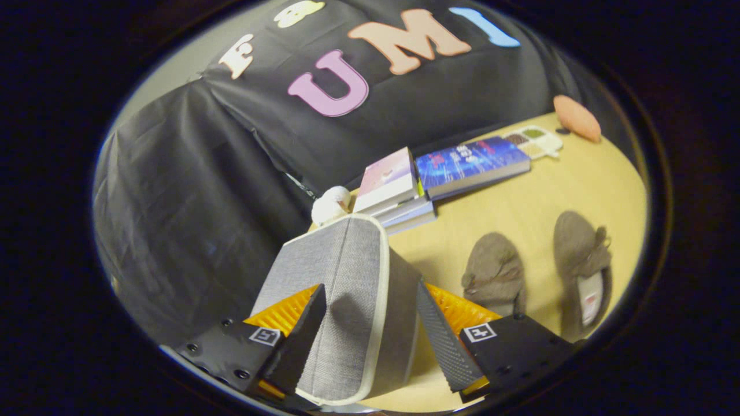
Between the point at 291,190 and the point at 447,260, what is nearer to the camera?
the point at 447,260

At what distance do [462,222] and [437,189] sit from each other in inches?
3.83

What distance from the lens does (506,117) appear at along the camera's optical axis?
52.1 centimetres

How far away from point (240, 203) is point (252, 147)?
0.344m

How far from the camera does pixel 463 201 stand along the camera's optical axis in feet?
1.328

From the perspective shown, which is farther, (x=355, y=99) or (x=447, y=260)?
(x=355, y=99)

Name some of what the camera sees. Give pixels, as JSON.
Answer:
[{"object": "black cloth wall", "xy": [190, 190]}]

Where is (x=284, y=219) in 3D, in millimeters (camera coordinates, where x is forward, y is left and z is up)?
(877, 451, -24)

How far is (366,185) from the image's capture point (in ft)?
1.723

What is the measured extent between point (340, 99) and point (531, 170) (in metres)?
0.725

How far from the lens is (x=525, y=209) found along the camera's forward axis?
279 millimetres

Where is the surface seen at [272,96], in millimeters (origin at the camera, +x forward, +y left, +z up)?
(617, 482, 643)

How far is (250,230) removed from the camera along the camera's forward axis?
70.5 cm

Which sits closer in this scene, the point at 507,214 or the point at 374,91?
the point at 507,214

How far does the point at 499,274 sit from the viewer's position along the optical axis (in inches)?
6.91

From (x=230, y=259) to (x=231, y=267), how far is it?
0.036 m

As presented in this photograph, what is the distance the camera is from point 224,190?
626 mm

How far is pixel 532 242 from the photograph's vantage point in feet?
0.757
